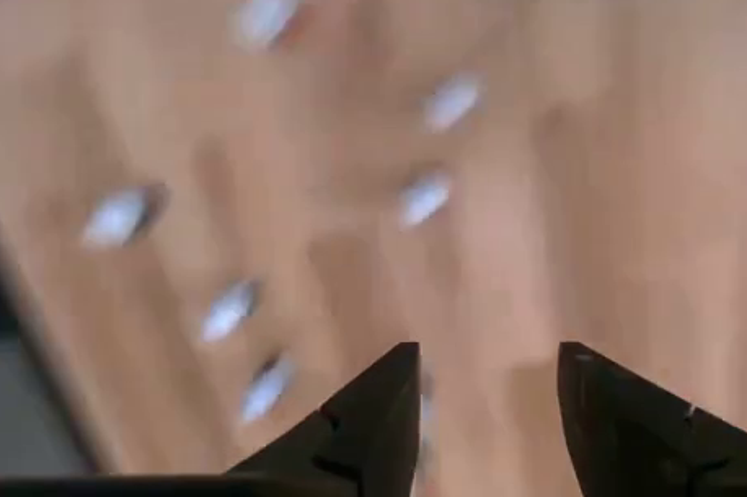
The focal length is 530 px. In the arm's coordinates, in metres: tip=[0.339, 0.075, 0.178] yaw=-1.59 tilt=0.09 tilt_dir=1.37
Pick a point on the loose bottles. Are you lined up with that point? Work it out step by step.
Loose bottles: at (423, 197)
Spot straight below the gripper: (494, 190)
Error right in the picture ≈ -0.038 m
Error up in the picture ≈ -0.005 m
Picture right, in the arm's axes = (cos(yaw), sin(yaw)) = (cos(-1.59), sin(-1.59)) = (-0.019, -1.000)
Picture up, in the arm's axes = (-sin(yaw), cos(yaw)) = (1.000, -0.019)
Move = error right * picture right + error up * picture up = -0.038 * (-0.019, -1.000) + (-0.005) * (1.000, -0.019) = (-0.004, 0.038) m
Target = tip + move = (0.339, 0.075) + (-0.004, 0.038) = (0.335, 0.113) m
Distance to move = sqrt((-0.004)^2 + 0.038^2) = 0.038 m
Lined up (within 0.02 m)? 0.038 >= 0.02, so no
